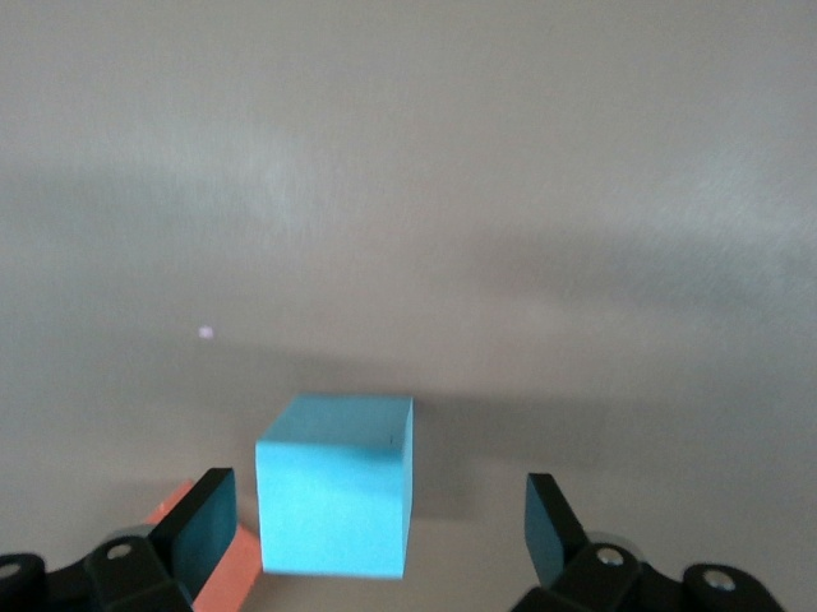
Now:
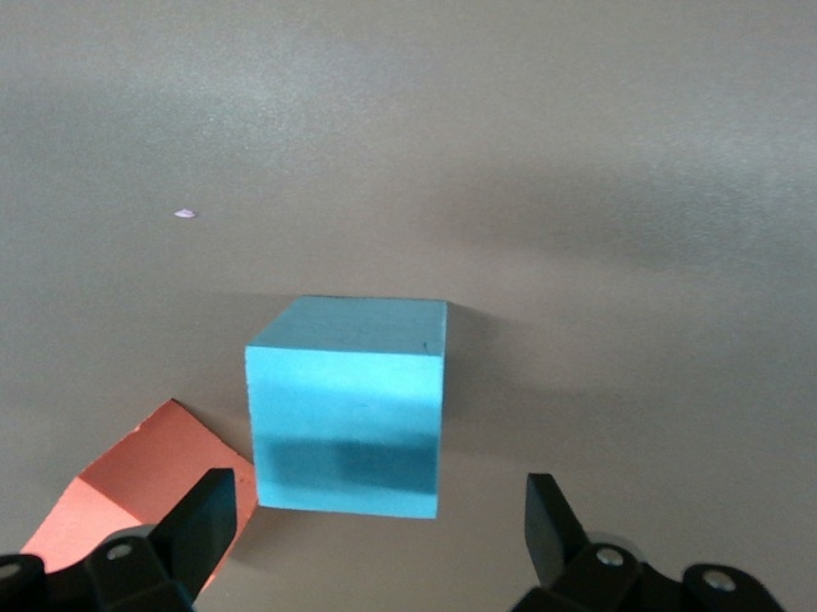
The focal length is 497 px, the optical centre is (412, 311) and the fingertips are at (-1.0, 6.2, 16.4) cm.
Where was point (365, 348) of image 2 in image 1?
[345, 442]
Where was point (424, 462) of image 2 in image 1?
[392, 534]
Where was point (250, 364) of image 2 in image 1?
[259, 456]
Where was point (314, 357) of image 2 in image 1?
[306, 450]
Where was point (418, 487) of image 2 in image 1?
[387, 555]
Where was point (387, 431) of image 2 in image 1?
[361, 509]
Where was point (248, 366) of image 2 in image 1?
[257, 458]
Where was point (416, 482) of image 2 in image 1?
[386, 551]
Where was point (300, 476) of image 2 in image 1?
[295, 547]
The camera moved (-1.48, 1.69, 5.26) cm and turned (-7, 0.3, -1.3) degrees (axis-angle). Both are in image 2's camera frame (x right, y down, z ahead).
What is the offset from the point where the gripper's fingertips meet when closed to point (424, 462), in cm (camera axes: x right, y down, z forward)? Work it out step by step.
Match in image 1: (392, 534)
Lens distortion: small
With the camera's turn undone = (392, 534) rotated by (7, -0.3, 1.3) degrees = (386, 464)
Shift in x = 386 - 424 = -38 px
Pixels from centre = 386 - 412 = -26 px
Depth = (focal length * move right - pixels from centre * move ahead) / shift = (497 * (-1.48) - (-26) * 5.26) / (-38) = (-735.56 - (-136.76)) / (-38) = -598.8 / (-38) = 15.8 cm
Right of the camera = (x - centre x) * depth / focal length = (424 - 412) * 15.8 / 497 = 0.4 cm
Down from the camera = (y - centre y) * depth / focal length = (462 - 311) * 15.8 / 497 = 4.8 cm
Offset = (right, down, depth) - fingertips = (0.4, 4.8, 15.8) - (-1.0, 6.2, 16.4) = (1.4, -1.4, -0.6) cm
Would closing now pinch that exact spot? maybe
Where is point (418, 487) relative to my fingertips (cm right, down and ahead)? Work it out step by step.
Match in image 1: (387, 555)
Lens distortion: small
With the camera's turn undone = (387, 555) rotated by (7, -0.3, 1.3) degrees = (381, 483)
Shift in x = 381 - 418 = -37 px
Pixels from centre = 381 - 412 = -31 px
Depth = (focal length * move right - pixels from centre * move ahead) / shift = (497 * (-1.48) - (-31) * 5.26) / (-37) = (-735.56 - (-163.06)) / (-37) = -572.5 / (-37) = 15.5 cm
Right of the camera = (x - centre x) * depth / focal length = (418 - 412) * 15.5 / 497 = 0.2 cm
Down from the camera = (y - centre y) * depth / focal length = (487 - 311) * 15.5 / 497 = 5.5 cm
Offset = (right, down, depth) - fingertips = (0.2, 5.5, 15.5) - (-1.0, 6.2, 16.4) = (1.2, -0.7, -0.9) cm
Would closing now pinch that exact spot? yes
